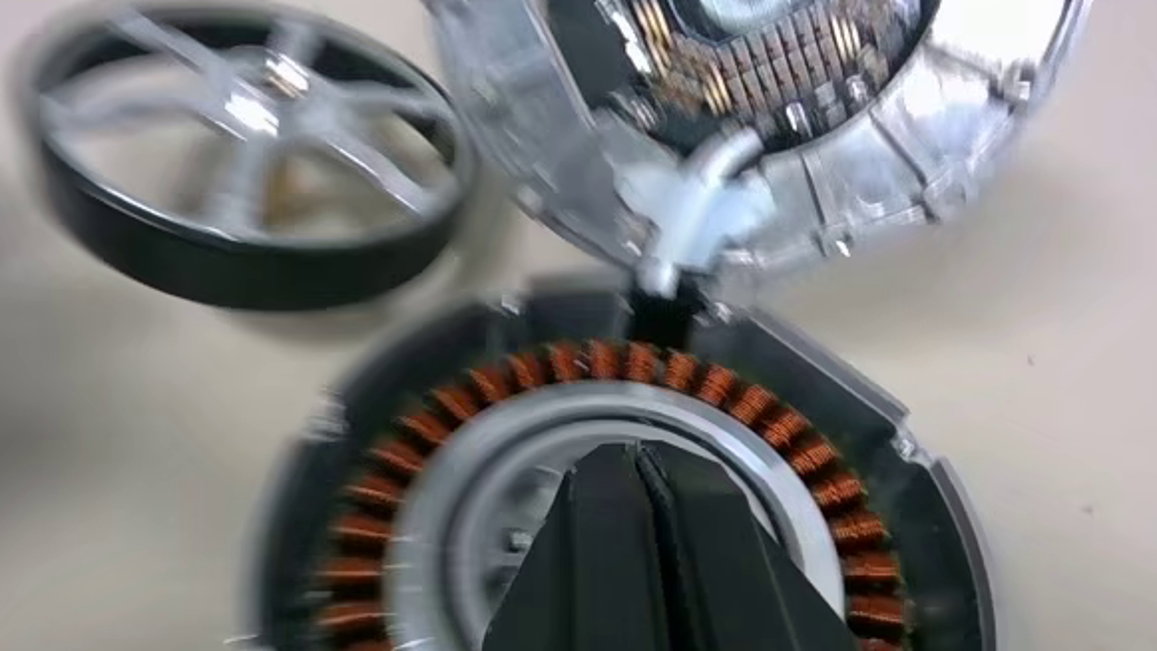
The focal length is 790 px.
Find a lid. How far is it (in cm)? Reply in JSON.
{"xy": [733, 94], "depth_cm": 12.1}
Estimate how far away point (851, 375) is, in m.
0.118
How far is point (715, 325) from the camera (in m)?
0.128
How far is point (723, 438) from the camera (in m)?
0.117
